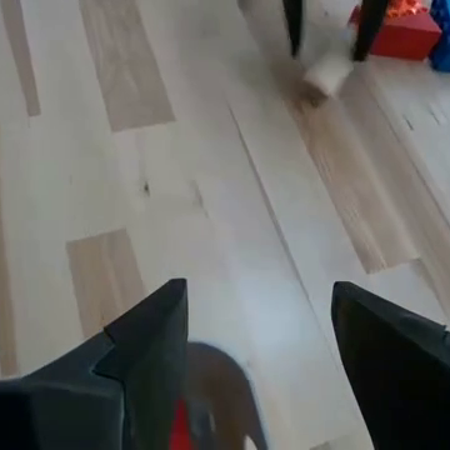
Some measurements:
**Question:** If an object at the centre and the red block @ (409,35) were listed from right to left, would the red block @ (409,35) be listed before or after the centre object?
**Answer:** before

**Question:** Turning the picture 90 degrees anticlockwise into portrait, which half would hold the red block @ (409,35), the bottom or top?
**Answer:** top

